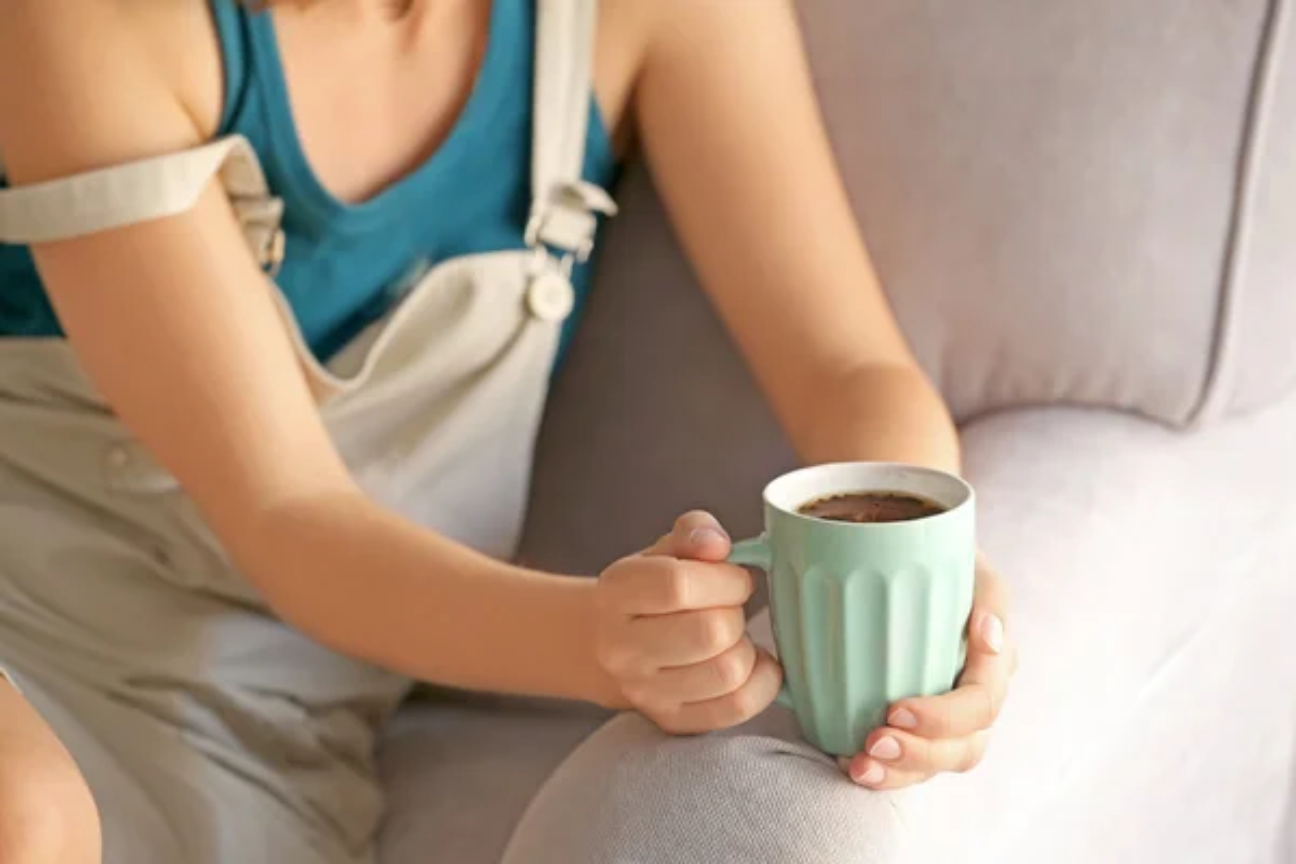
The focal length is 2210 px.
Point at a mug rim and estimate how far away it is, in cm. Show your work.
Position in the image: (875, 467)
Edge pixels: (761, 495), (975, 493)
Size in pixels = √((975 − 761)² + (495 − 493)²) = 214 px
Physical size ≈ 8.4 cm
Distance from the camera = focal length × physical size ÷ size in pixels = 2210 × 8.4 ÷ 214 = 86.7 cm
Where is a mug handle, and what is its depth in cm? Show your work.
Position in the image: (759, 562)
Edge pixels: (748, 541), (787, 707)
Size in pixels = √((787 − 748)² + (707 − 541)²) = 171 px
Physical size ≈ 6.9 cm
Distance from the camera = focal length × physical size ÷ size in pixels = 2210 × 6.9 ÷ 171 = 89.2 cm
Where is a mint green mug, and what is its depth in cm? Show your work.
Position in the image: (865, 597)
Edge pixels: (843, 754), (882, 463)
Size in pixels = √((882 − 843)² + (754 − 463)²) = 294 px
Physical size ≈ 11.6 cm
Distance from the camera = focal length × physical size ÷ size in pixels = 2210 × 11.6 ÷ 294 = 87.2 cm
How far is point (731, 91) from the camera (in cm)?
117.2
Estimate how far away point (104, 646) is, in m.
1.134
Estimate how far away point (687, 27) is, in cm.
117.3
